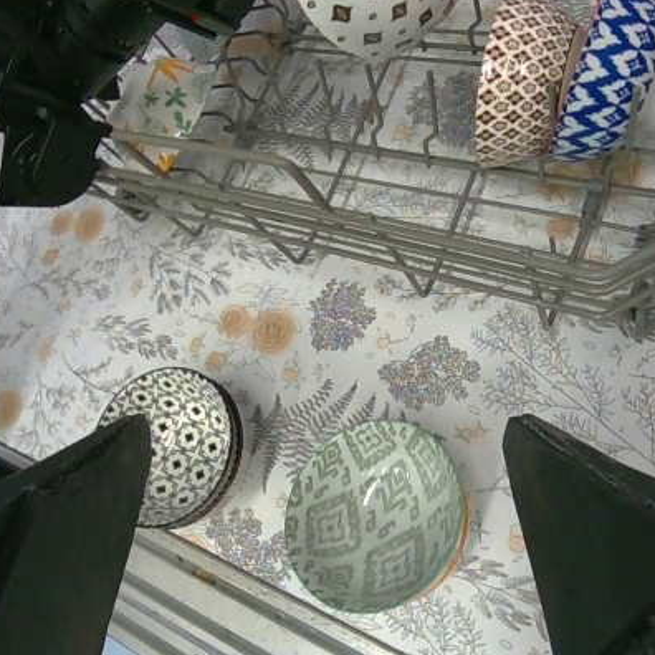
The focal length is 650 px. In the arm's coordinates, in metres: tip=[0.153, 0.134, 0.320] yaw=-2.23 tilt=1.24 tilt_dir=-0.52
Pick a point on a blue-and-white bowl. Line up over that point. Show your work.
Blue-and-white bowl: pixel (631, 32)
Going straight down, the gripper lands at: (511, 522)
Error right in the image ~ 0.105 m
Error up in the image ~ 0.246 m
Image right, in the arm's axes = (cos(yaw), sin(yaw)) = (cos(-2.23), sin(-2.23)) = (-0.612, -0.790)
Image up, in the arm's axes = (-sin(yaw), cos(yaw)) = (0.790, -0.612)
Move = error right * image right + error up * image up = 0.105 * (-0.612, -0.790) + 0.246 * (0.790, -0.612) = (0.130, -0.234) m
Goal = tip + move = (0.153, 0.134) + (0.130, -0.234) = (0.283, -0.100) m
Length of the move = sqrt(0.130**2 + (-0.234)**2) = 0.268 m
Lined up before the move (within 0.02 m)? 0.268 >= 0.02, so no
